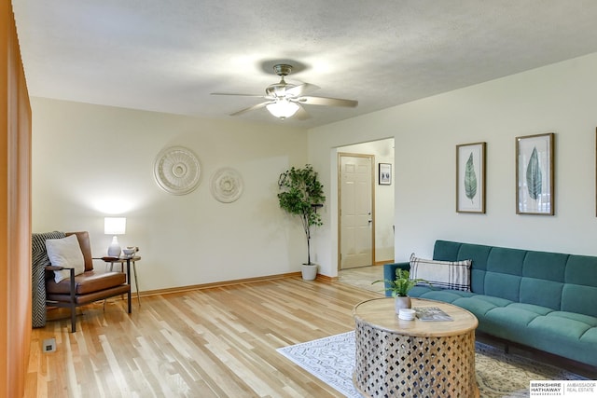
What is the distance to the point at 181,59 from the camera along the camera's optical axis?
11.0 ft

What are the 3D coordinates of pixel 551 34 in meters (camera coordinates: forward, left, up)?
(2.88, -1.95, 1.27)

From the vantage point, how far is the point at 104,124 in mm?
5016

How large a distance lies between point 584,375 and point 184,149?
5.19 m

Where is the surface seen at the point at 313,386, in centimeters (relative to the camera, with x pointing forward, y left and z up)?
(274, -11, -138)

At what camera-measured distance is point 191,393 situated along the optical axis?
2.64 metres

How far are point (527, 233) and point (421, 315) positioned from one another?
1.82 metres

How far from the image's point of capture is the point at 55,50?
3.16 meters

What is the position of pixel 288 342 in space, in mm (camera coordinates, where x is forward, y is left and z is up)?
(3586, 94, -1380)

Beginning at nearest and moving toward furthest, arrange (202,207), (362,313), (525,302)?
(362,313), (525,302), (202,207)

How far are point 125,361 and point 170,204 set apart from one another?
2719mm

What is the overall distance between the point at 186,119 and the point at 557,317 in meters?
5.09

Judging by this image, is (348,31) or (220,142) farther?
(220,142)

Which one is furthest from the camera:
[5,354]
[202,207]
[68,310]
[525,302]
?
[202,207]

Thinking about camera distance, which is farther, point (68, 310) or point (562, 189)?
point (68, 310)

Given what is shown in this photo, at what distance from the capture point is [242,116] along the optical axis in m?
5.81

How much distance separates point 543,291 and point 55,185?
549cm

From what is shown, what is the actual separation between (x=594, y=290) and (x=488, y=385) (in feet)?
4.02

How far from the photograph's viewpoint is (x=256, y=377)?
9.48 feet

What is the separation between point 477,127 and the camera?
417cm

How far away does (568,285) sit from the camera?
10.4 feet

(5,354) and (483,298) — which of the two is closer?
(5,354)

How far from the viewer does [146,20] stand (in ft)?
8.57
